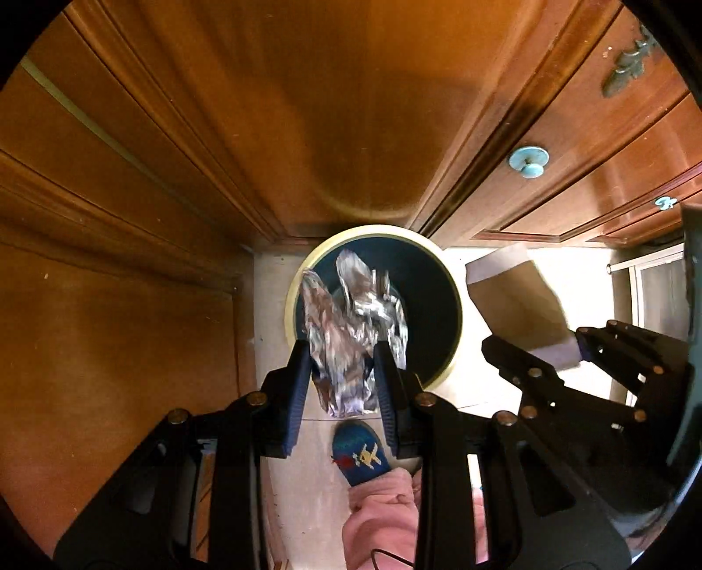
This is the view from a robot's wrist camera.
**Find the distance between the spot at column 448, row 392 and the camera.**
532 mm.

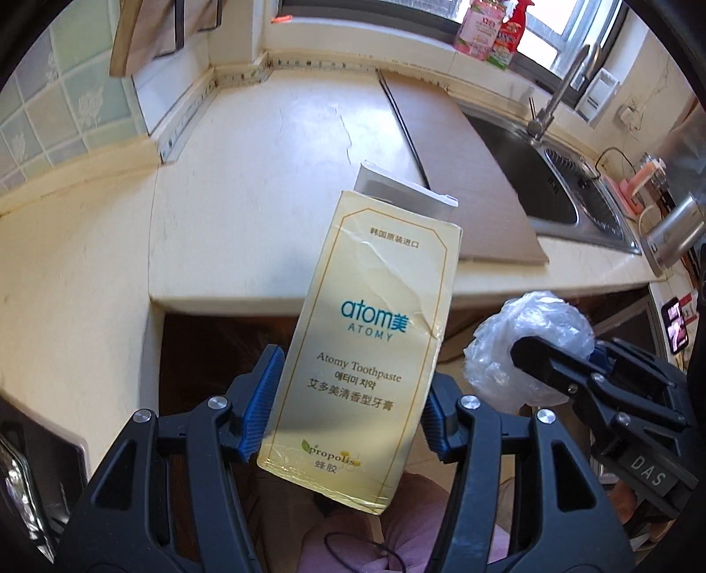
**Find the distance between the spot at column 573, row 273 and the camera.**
298 mm.

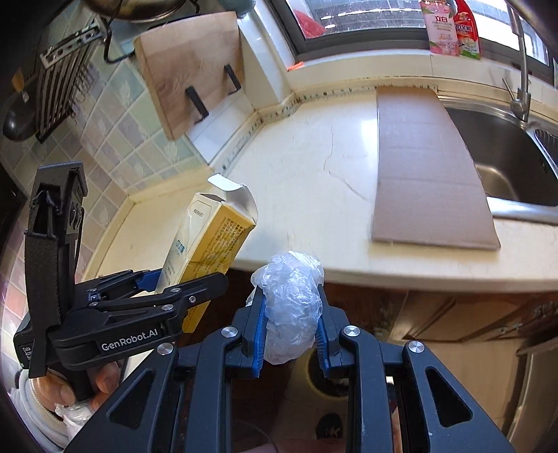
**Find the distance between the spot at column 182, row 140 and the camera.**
375 mm.

